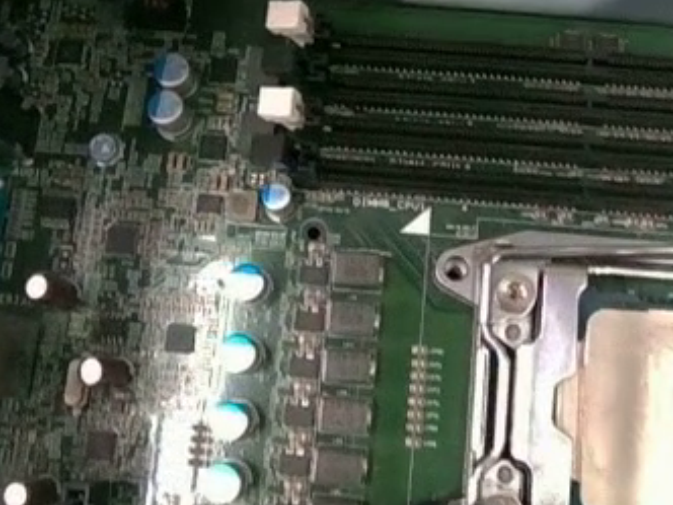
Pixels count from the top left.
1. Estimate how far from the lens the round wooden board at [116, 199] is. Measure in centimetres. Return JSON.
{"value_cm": null}
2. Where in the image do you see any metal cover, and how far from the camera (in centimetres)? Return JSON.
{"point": [519, 370], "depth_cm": 16.6}
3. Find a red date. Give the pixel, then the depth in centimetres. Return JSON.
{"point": null, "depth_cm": null}
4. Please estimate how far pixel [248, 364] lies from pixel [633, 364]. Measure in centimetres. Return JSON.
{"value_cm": 8.0}
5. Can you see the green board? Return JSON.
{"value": true}
